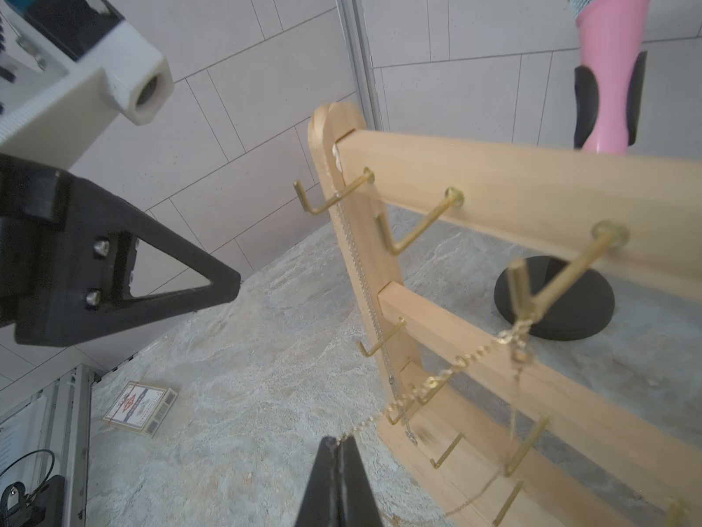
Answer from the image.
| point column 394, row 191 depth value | 11.9 centimetres. |
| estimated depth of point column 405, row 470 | 27.5 centimetres. |
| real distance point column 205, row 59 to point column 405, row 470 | 60.7 centimetres. |
